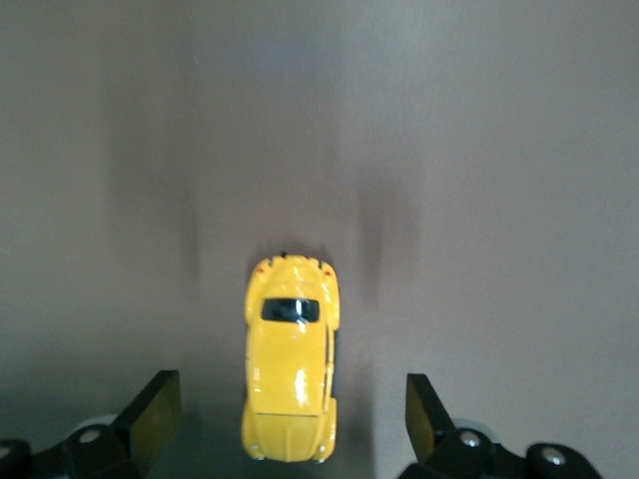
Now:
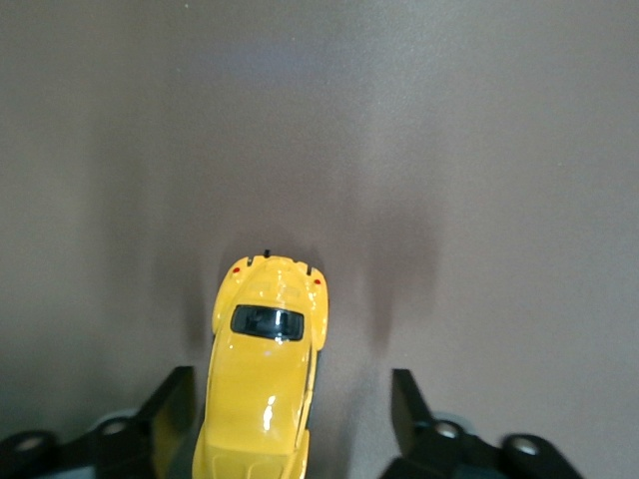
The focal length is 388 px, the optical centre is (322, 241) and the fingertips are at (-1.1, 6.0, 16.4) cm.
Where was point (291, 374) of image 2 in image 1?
[313, 351]
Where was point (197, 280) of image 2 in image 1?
[226, 282]
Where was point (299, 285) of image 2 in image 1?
[312, 278]
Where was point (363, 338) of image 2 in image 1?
[372, 318]
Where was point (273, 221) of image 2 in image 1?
[285, 224]
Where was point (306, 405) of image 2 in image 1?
[328, 375]
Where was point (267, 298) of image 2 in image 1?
[288, 291]
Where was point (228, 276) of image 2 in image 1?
[253, 276]
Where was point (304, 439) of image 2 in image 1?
[331, 405]
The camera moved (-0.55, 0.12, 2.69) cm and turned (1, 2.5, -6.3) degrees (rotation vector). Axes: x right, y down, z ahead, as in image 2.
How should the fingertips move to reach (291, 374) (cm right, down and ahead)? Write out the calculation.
In image 1: (313, 351)
Lens distortion: small
With the camera's turn undone = (313, 351) rotated by (-1, -2.5, 6.3) degrees = (283, 356)
Shift in y = 356 − 374 = -18 px
Pixels from centre = 356 − 241 = 115 px
Depth = (focal length × move down − pixels from centre × move ahead) ÷ shift = (388 × 0.12 − 115 × 2.69) ÷ (-18) = (46.56 − 309.35) ÷ (-18) = -262.79 ÷ (-18) = 14.6 cm
Right of the camera = (x − centre x) × depth ÷ focal length = (291 − 322) × 14.6 ÷ 388 = -1.2 cm
Down from the camera = (y − centre y) × depth ÷ focal length = (374 − 241) × 14.6 ÷ 388 = 5.0 cm
Offset = (right, down, depth) − fingertips = (-1.2, 5.0, 14.6) − (-1.1, 6.0, 16.4) = (-0.1, -1.0, -1.8) cm
Is that point where the fingertips would close? maybe
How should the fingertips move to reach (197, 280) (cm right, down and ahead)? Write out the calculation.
In image 1: (226, 282)
Lens distortion: small
With the camera's turn undone = (226, 282) rotated by (-1, -2.5, 6.3) degrees = (203, 278)
Shift in x = 203 − 197 = 6 px, too small to triangulate
Depth ≈ 16.6 cm
Right of the camera = (x − centre x) × depth ÷ focal length = (197 − 322) × 16.6 ÷ 388 = -5.3 cm
Down from the camera = (y − centre y) × depth ÷ focal length = (280 − 241) × 16.6 ÷ 388 = 1.7 cm
Offset = (right, down, depth) − fingertips = (-5.3, 1.7, 16.6) − (-1.1, 6.0, 16.4) = (-4.2, -4.3, 0.2) cm
Is that point where the fingertips would close? no
